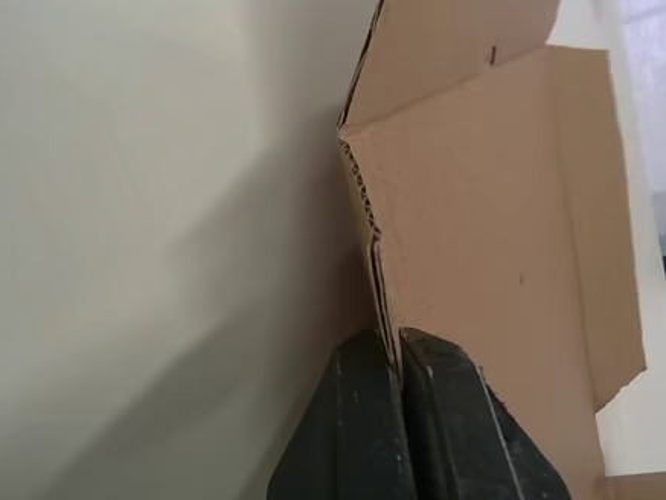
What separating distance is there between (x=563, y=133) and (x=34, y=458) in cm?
25.6

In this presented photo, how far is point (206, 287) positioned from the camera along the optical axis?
0.097m

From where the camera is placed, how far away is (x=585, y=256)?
0.293 m

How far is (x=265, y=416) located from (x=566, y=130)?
225 mm

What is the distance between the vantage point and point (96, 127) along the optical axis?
88 mm

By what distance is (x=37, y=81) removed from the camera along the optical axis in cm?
8.2

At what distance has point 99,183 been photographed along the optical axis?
0.283ft

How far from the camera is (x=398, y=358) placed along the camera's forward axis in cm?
8.0

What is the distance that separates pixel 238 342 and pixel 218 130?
0.037 meters

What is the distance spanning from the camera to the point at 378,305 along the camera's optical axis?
87mm

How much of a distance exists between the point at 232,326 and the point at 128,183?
0.028 metres

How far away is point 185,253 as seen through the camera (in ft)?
0.313

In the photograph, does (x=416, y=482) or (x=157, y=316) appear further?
(x=157, y=316)

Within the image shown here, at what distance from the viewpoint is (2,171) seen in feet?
0.250

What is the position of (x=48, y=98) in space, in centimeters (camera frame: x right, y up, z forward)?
(-3.9, 2.1, 8.3)

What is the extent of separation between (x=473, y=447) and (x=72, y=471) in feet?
0.172

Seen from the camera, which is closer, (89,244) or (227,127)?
(89,244)

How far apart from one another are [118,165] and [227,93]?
28mm

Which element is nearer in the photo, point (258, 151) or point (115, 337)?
point (115, 337)

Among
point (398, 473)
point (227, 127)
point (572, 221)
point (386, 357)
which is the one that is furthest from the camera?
point (572, 221)

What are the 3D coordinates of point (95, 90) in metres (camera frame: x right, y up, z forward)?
(-0.035, 0.023, 0.089)

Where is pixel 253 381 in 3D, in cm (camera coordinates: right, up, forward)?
(-1.3, -2.3, 10.1)

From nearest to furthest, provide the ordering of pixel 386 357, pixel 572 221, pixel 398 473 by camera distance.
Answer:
pixel 398 473 < pixel 386 357 < pixel 572 221
